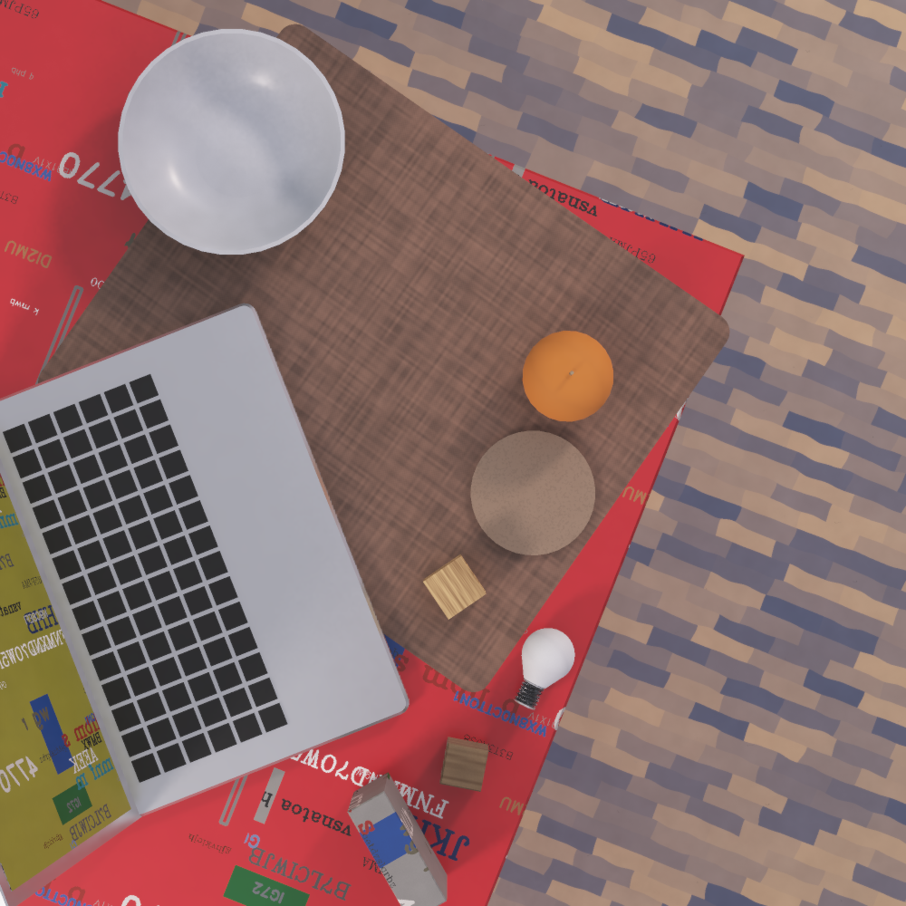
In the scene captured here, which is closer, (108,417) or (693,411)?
(108,417)

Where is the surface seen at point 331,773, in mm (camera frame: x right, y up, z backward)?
(-86, -226, -1143)

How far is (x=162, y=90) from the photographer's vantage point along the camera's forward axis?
1.127 m

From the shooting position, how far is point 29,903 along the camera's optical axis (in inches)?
44.95

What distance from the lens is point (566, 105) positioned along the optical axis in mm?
2013

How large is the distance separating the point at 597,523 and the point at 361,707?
0.210 meters

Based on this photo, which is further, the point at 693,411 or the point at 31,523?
the point at 693,411

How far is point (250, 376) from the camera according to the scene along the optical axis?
1.136 m

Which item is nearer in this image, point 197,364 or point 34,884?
point 34,884

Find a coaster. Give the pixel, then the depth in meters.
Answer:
(533, 493), 1.142 meters

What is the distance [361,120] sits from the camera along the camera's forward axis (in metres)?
1.150

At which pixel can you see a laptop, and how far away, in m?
(167,592), 1.132 m

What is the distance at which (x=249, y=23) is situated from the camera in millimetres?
2015

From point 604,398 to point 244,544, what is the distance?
271mm

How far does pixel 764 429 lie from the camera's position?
2007 millimetres

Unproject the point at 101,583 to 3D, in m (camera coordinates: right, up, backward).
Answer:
(-0.246, -0.091, -1.132)

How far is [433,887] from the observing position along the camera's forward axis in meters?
1.071

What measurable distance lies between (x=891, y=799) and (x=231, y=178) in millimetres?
1265

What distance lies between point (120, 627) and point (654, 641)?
1.001 metres
